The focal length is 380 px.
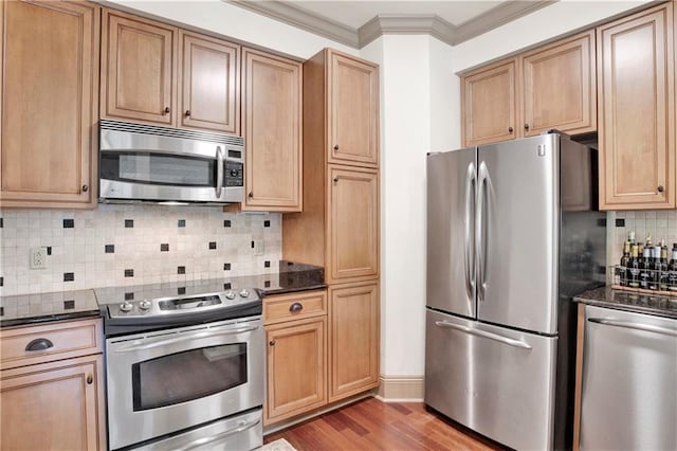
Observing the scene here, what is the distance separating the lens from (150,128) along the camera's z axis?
2.15 meters

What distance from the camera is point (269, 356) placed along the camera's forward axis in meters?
2.29

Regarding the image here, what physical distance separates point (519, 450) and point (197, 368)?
70.8 inches

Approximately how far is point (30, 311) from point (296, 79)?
2.08 metres

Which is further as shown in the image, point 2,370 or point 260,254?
point 260,254

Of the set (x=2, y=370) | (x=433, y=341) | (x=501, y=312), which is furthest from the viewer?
(x=433, y=341)

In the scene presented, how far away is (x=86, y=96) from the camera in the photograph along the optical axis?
2.02 metres

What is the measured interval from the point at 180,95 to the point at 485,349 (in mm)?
2349

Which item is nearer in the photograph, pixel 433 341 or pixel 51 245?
pixel 51 245

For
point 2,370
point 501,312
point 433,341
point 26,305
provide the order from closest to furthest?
point 2,370
point 26,305
point 501,312
point 433,341

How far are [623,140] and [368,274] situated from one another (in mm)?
1738

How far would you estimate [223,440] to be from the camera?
2.08 metres

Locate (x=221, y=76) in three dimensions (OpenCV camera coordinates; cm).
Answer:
(-74, -94, 243)

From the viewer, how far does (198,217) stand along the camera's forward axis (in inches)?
104

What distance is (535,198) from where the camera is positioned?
80.0 inches

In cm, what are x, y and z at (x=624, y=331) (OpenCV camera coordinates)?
(139, 52, 186)

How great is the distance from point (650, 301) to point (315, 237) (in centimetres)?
190

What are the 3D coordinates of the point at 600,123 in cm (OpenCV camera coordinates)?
(154, -60, 224)

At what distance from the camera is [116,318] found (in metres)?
1.76

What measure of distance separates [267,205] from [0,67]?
1492 millimetres

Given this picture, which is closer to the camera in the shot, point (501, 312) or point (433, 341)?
point (501, 312)

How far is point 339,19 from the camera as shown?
9.19 feet

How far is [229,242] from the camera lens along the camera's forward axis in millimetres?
2762
